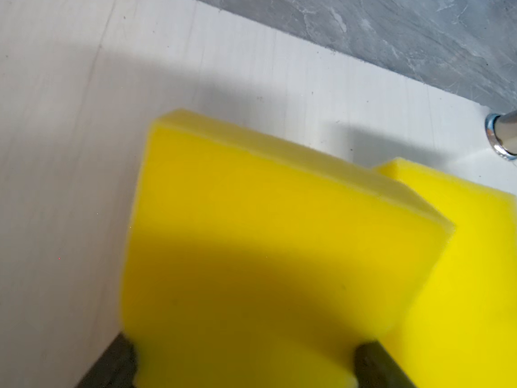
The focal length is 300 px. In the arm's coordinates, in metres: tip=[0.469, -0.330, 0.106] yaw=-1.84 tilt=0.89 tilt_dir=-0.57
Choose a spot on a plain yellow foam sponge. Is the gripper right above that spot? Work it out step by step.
Plain yellow foam sponge: pixel (284, 250)
Going straight down, the gripper lands at: (223, 319)
Error right in the image ≈ -0.003 m
Error up in the image ≈ 0.019 m
Image right, in the arm's axes = (cos(yaw), sin(yaw)) = (cos(-1.84), sin(-1.84)) = (-0.266, -0.964)
Image up, in the arm's axes = (-sin(yaw), cos(yaw)) = (0.964, -0.266)
Move = error right × image right + error up × image up = -0.003 × (-0.266, -0.964) + 0.019 × (0.964, -0.266) = (0.019, -0.002) m
Target = tip + move = (0.469, -0.330) + (0.019, -0.002) = (0.488, -0.332) m
Distance to move = √(0.019² + (-0.002)²) = 0.019 m
Lined up (within 0.02 m)? 0.019 < 0.02, so yes
